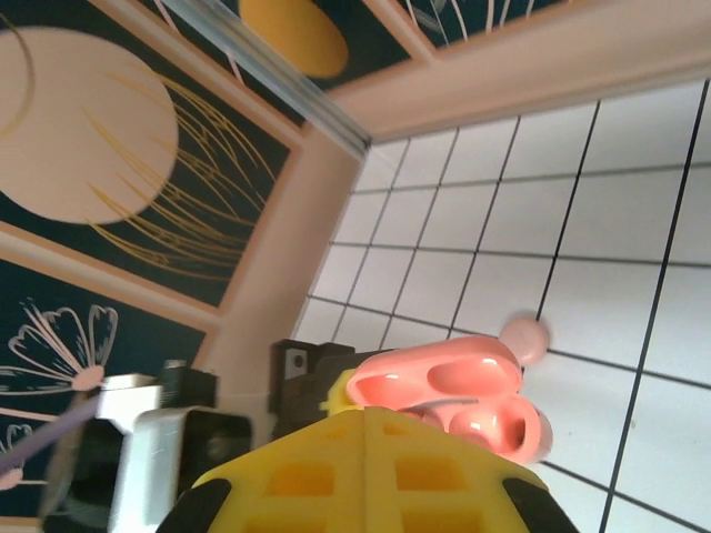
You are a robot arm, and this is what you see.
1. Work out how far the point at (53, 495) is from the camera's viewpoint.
~20.2 cm.
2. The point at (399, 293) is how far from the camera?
~60.5 cm.
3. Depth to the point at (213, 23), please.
~66.1 cm.
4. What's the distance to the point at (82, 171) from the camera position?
~59.1 cm.
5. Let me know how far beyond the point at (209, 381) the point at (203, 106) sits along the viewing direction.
~51.3 cm.
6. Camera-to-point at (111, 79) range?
~60.2 cm.
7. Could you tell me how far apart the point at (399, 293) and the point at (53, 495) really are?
~45.6 cm.
